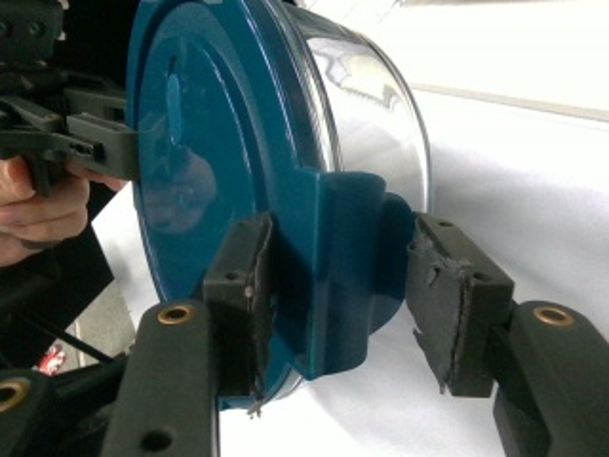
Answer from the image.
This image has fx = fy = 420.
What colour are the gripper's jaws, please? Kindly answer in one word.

Black

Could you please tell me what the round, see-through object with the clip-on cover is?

A food storage container

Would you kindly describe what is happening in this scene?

A clear round container with a teal lid is tipped on its side, with the black jaws of a gripper on either side of the lid's locking flap. A hand and another black gripper-like device are at the left. The surface behind the container is white.

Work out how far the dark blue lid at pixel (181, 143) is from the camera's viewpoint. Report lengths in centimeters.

16.1 cm.

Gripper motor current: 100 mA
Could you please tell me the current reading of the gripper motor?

100 mA

